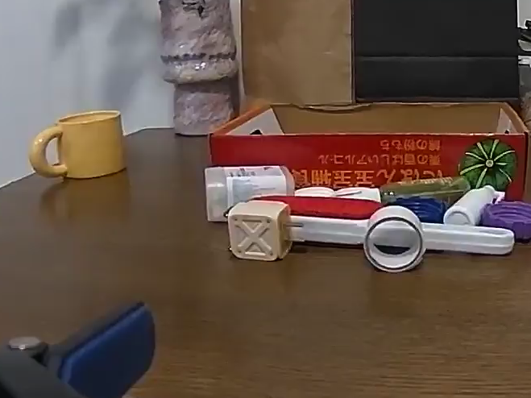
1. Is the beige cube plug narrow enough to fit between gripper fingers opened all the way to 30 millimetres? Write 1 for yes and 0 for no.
0
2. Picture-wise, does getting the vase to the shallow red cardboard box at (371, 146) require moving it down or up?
down
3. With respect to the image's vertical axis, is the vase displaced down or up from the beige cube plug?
up
